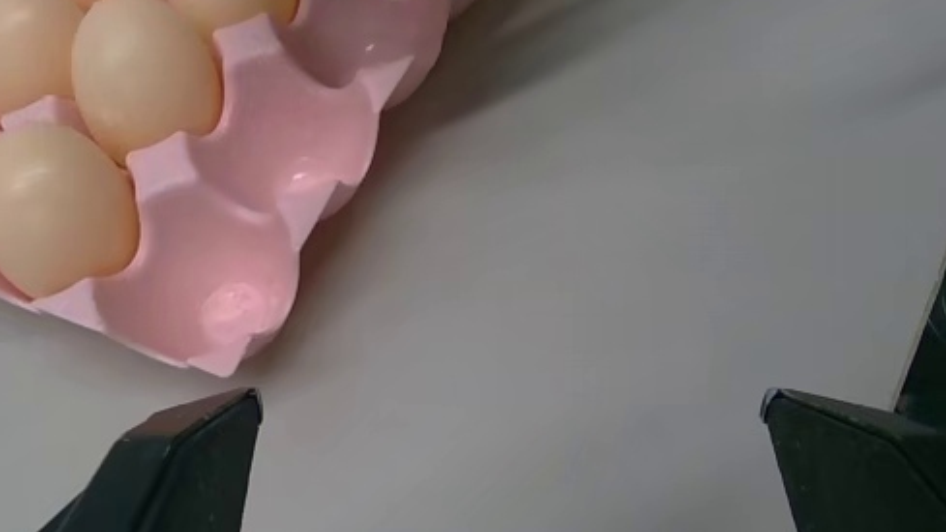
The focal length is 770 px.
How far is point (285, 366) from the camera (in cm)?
19.7
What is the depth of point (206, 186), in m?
0.189
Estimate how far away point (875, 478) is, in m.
0.078
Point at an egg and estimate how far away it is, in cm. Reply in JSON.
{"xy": [51, 200], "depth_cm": 17.8}
